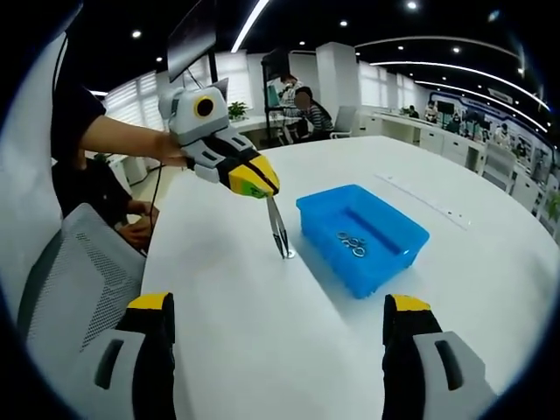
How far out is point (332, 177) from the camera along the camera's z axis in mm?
458

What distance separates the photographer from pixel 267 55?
54.66 inches

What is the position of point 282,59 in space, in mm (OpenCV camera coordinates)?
(9, -1443, 1287)

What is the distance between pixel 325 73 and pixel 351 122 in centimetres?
229.3

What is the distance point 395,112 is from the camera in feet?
13.404

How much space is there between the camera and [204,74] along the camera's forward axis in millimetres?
2912

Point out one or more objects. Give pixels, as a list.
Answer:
- container (385, 262)
- mesh office chair (84, 280)
- tweezers (279, 224)

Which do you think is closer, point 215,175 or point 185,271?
point 215,175

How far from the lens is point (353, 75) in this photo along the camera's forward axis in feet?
10.094

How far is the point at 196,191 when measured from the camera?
1.536 feet

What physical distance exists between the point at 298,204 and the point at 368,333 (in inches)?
7.55

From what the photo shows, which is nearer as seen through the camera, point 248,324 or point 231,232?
point 248,324

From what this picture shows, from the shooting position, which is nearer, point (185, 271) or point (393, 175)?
point (185, 271)

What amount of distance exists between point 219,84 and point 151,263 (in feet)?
2.659

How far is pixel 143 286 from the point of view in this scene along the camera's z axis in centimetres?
20.5

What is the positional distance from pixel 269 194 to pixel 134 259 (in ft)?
0.867

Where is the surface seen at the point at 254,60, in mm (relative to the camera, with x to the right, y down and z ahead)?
(-618, -3478, 3127)

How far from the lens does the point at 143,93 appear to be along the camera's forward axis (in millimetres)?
2554
